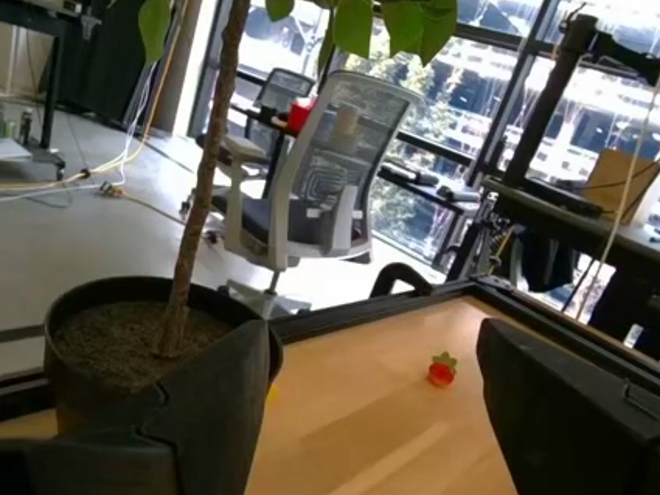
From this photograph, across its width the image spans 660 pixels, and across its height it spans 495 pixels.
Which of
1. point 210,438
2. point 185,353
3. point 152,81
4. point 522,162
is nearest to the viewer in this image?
point 210,438

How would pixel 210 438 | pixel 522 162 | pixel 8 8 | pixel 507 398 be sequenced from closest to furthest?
pixel 210 438, pixel 507 398, pixel 522 162, pixel 8 8

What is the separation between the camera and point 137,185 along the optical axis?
3.247 metres

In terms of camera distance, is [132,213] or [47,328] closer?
[47,328]

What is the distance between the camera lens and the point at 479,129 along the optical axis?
3.529m

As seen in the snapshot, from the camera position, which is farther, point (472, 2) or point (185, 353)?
point (472, 2)

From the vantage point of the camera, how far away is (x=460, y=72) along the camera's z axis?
3.496 metres

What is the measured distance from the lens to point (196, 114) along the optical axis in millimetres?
4311

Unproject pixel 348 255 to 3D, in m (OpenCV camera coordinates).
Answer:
(0.069, 0.030, 1.873)

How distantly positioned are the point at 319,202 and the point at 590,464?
172.3 centimetres

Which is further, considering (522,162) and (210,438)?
(522,162)

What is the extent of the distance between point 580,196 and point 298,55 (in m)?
2.939

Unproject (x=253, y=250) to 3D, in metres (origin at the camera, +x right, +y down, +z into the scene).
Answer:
(-0.256, 0.011, 1.694)

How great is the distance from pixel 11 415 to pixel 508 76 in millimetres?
3654

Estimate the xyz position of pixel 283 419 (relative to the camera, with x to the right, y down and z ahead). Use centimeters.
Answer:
(-3.5, 13.0, 37.6)

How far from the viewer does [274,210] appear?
1666 mm

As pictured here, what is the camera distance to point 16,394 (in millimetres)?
285

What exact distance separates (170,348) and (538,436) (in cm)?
21.3

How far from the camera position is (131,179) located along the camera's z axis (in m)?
3.306

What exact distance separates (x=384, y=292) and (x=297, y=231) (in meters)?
1.044

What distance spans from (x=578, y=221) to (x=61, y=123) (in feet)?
13.074

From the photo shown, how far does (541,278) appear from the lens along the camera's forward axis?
2732mm

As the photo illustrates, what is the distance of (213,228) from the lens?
2.658 m
